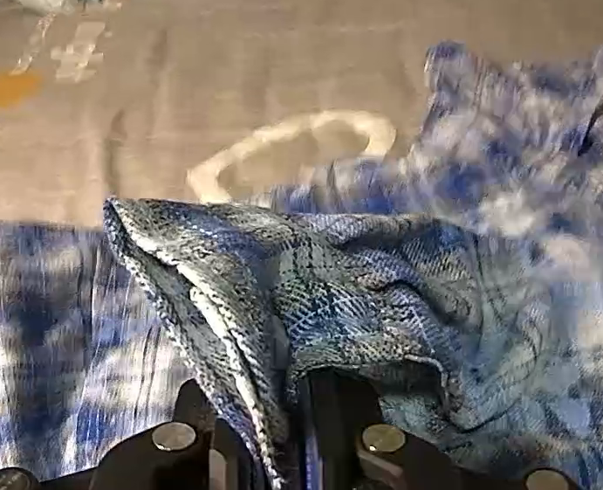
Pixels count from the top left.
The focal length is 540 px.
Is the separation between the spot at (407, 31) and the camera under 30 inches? Yep.
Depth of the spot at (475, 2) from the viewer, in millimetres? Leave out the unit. 415
